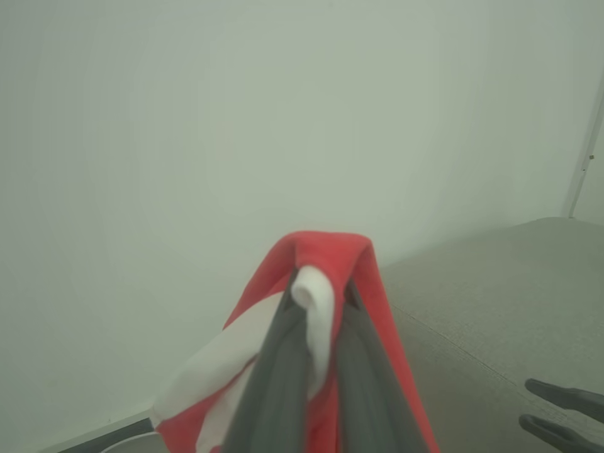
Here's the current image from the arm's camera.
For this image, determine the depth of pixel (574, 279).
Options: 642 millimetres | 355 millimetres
642 millimetres

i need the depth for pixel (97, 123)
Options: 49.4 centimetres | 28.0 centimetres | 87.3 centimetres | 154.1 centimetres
49.4 centimetres

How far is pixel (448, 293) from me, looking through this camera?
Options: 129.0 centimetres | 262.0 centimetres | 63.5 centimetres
63.5 centimetres

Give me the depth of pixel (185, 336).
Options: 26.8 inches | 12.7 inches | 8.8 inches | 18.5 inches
26.8 inches

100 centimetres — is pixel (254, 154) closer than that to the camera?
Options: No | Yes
Yes

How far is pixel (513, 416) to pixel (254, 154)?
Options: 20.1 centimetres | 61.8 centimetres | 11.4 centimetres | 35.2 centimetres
61.8 centimetres

